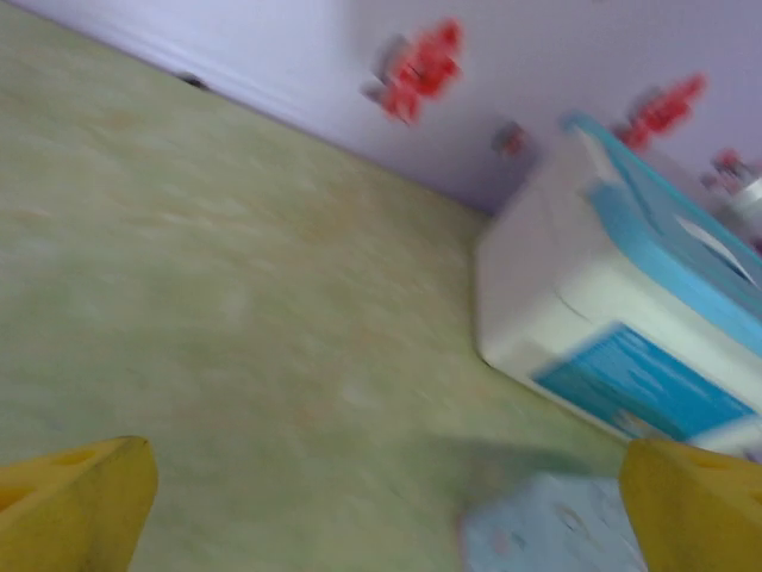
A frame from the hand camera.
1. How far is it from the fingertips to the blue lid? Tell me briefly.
I'd put it at 29.6 centimetres.
